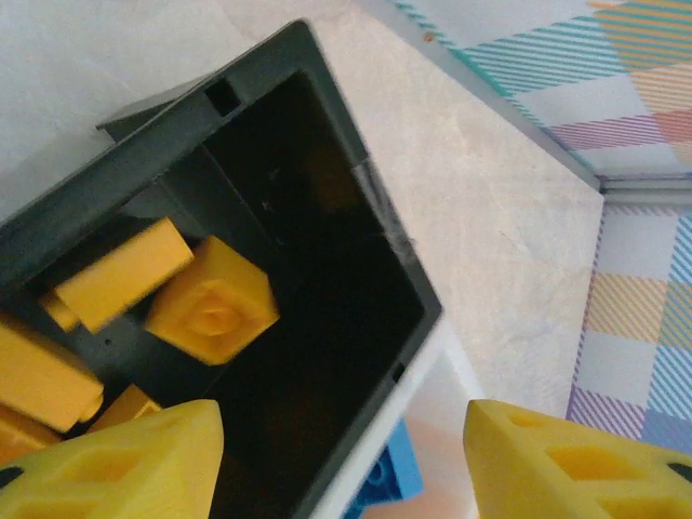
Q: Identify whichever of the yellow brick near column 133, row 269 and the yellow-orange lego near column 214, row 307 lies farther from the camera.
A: The yellow-orange lego
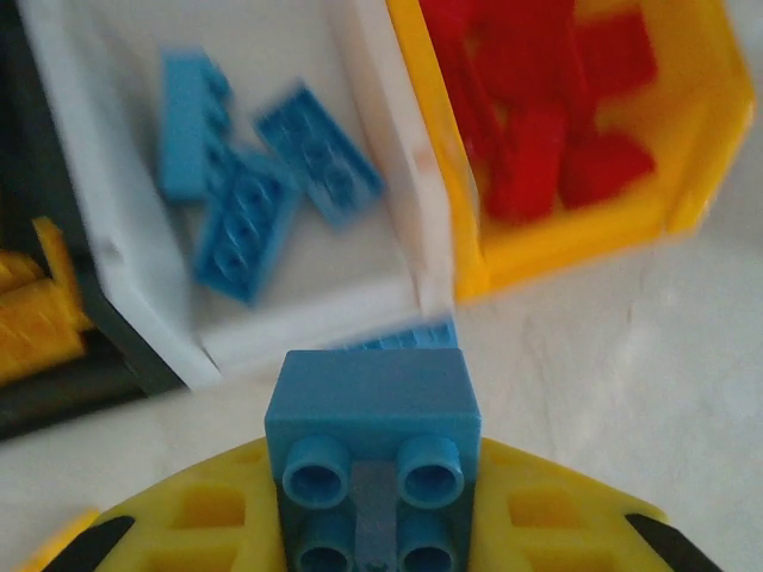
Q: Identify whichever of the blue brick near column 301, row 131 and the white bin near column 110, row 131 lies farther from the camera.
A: The blue brick
